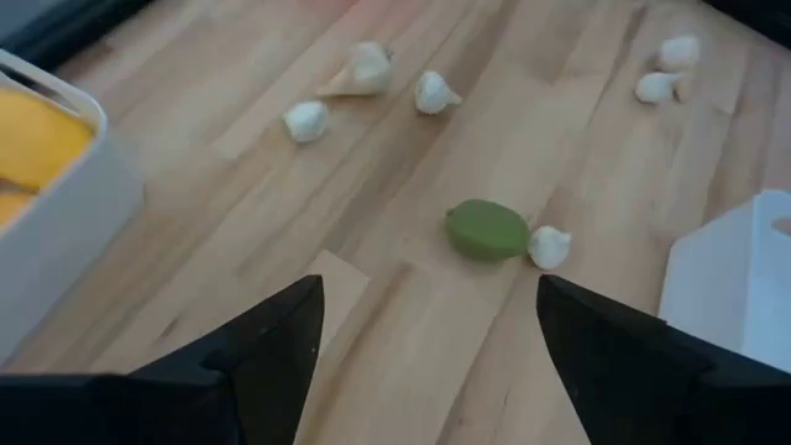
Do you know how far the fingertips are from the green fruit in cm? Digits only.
18
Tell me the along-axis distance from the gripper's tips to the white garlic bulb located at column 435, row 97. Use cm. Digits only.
26
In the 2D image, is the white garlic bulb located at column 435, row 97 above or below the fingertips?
above
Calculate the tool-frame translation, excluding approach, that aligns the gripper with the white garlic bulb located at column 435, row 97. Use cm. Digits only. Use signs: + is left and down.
-2, -4
